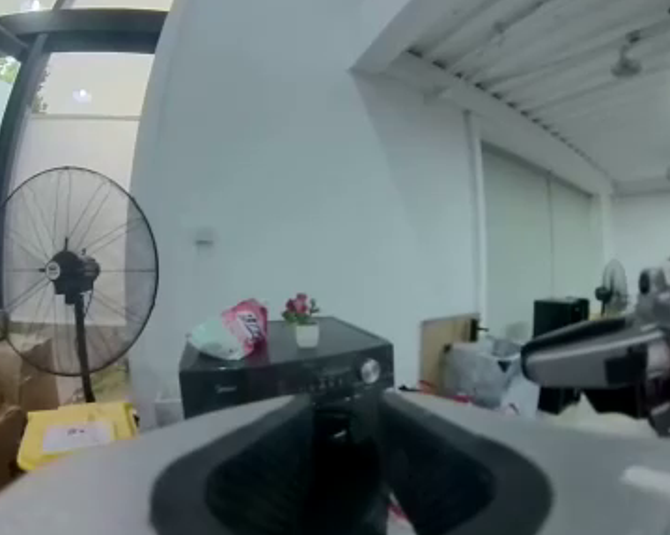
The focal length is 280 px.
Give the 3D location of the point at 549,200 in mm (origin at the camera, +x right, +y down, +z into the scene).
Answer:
(2644, -814, 2918)

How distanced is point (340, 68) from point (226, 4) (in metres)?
0.786

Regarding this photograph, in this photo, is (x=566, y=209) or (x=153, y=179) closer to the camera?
(x=153, y=179)

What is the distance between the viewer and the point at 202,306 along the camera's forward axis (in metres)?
1.249

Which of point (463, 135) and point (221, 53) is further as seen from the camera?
point (463, 135)

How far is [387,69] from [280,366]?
6.111ft

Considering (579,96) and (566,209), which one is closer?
(579,96)

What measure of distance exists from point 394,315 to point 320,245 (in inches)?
25.61

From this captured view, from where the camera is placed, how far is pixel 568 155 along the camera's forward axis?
2.831 meters

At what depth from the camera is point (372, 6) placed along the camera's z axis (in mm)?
1275

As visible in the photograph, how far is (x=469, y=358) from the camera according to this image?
1665 millimetres

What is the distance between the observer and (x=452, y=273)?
1931 millimetres

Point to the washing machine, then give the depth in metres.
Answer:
[290, 356], 0.711 metres

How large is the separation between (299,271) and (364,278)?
0.394 metres

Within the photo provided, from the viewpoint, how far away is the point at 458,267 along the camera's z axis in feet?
6.439

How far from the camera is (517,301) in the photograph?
2538mm

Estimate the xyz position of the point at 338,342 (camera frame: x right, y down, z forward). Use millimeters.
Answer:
(11, 228, 843)

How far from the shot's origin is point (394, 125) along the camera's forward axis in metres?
1.699
